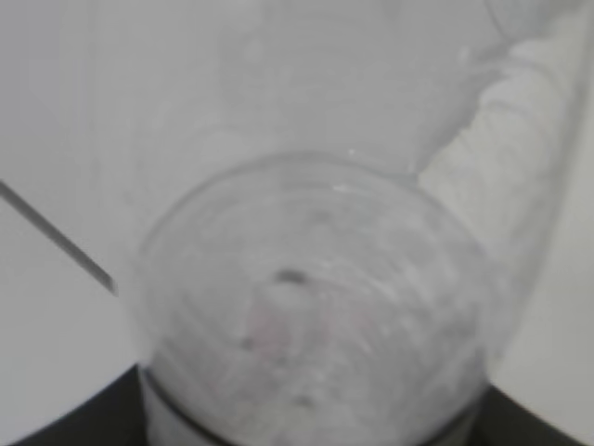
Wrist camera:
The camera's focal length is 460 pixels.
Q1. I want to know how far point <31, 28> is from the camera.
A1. 28.0 cm

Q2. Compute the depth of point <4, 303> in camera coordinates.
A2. 29.0 cm

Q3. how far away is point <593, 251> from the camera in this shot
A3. 23.4 cm

